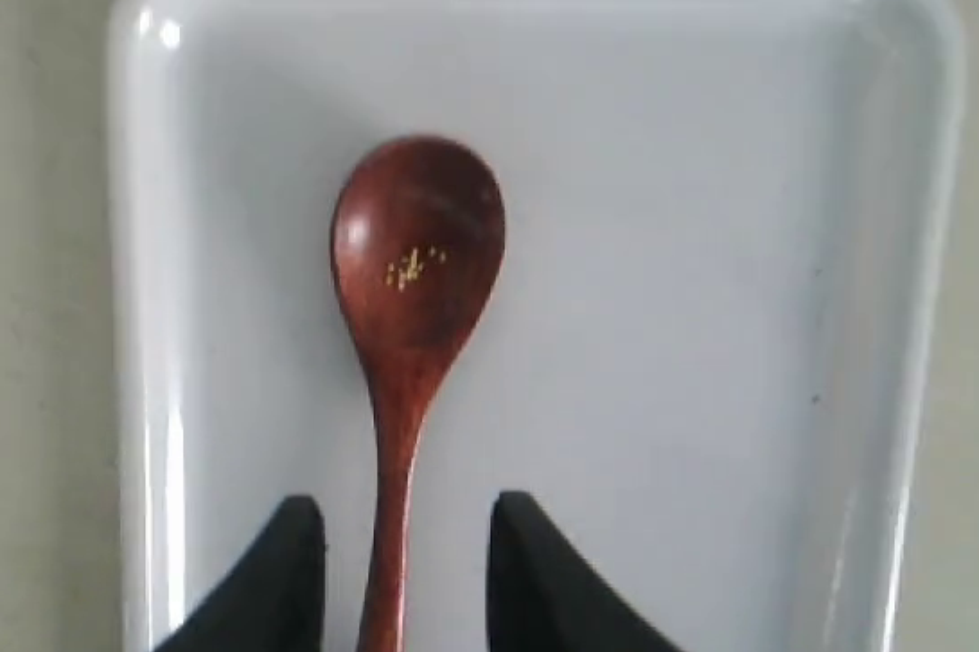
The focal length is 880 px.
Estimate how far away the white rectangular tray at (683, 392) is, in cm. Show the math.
Physical span: about 20.2 cm
Edge pixels: (119, 371), (924, 371)
Span in pixels = 924 - 119 = 805 px
Distance from the camera = focal length * physical span / span in pixels = 880 * 20.2 / 805 = 22.1 cm
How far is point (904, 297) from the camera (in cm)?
21.6
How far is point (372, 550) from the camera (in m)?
0.23
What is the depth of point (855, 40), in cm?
20.8
